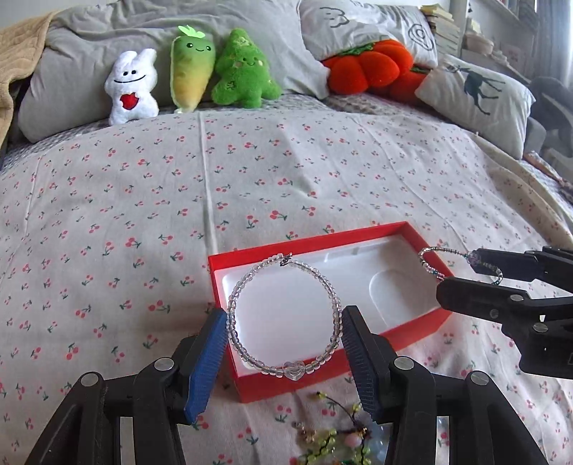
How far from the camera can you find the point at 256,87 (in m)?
0.52

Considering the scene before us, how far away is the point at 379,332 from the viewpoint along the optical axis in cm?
17.1

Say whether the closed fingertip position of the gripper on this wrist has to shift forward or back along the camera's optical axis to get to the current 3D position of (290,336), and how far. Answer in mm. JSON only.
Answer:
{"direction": "forward", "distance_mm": 35}

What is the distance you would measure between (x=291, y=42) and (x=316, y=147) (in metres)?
0.47

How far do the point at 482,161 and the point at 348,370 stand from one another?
0.56 m

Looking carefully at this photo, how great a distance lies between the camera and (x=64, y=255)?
0.22 metres

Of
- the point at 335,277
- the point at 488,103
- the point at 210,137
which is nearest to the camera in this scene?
the point at 335,277

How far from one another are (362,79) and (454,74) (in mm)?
328

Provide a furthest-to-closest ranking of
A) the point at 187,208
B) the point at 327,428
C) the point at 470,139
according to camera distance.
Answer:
the point at 470,139 → the point at 187,208 → the point at 327,428

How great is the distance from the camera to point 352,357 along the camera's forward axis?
3.69 inches

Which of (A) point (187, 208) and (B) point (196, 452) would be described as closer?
(B) point (196, 452)

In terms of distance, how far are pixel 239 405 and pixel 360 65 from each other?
0.86 meters

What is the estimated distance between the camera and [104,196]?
0.953ft

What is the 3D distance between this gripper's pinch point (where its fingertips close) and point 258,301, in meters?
0.06

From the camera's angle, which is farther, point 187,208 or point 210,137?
point 210,137

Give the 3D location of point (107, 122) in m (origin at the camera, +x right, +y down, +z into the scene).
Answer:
(-0.427, -0.282, 0.477)

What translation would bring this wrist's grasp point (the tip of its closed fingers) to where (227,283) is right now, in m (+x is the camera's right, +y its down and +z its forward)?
(-0.043, -0.004, 0.055)

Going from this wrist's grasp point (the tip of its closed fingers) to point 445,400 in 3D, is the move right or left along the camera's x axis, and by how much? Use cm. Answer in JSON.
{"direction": "right", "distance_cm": 4.7}

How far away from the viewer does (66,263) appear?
0.694ft

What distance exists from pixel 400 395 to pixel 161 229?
0.869 feet

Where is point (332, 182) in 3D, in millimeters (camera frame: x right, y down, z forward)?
(62, -80, 355)

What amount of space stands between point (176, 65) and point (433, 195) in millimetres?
568

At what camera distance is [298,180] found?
343 mm

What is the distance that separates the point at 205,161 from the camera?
0.35 meters

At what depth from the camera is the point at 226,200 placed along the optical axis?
0.31m

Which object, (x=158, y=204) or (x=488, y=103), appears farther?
(x=488, y=103)

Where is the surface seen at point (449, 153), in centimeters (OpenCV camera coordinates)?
(33.6, -18.0, 45.2)
